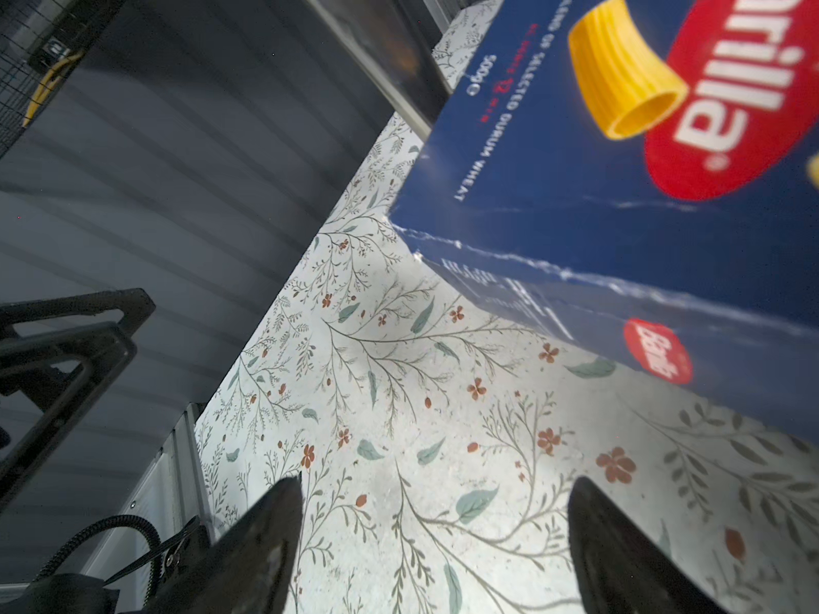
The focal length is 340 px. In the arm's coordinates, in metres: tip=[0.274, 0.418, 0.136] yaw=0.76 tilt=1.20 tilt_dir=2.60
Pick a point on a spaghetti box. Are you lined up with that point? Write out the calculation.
Spaghetti box: at (671, 190)
Where the gripper would land if it went straight down: (566, 530)
Offset right in the picture: about 0.079 m
Offset up in the picture: about 0.048 m
Picture right, in the arm's axes = (cos(yaw), sin(yaw)) = (cos(0.76), sin(0.76)) = (0.725, 0.689)
Picture up, in the arm's axes = (-sin(yaw), cos(yaw)) = (-0.689, 0.725)
Move = offset right * picture right + offset up * picture up = 0.079 * (0.725, 0.689) + 0.048 * (-0.689, 0.725) = (0.024, 0.089) m
New position = tip + move = (0.274, 0.418) + (0.024, 0.089) = (0.298, 0.507) m
Length of the move = sqrt(0.024^2 + 0.089^2) = 0.092 m
Lined up (within 0.02 m)? 0.092 >= 0.02, so no
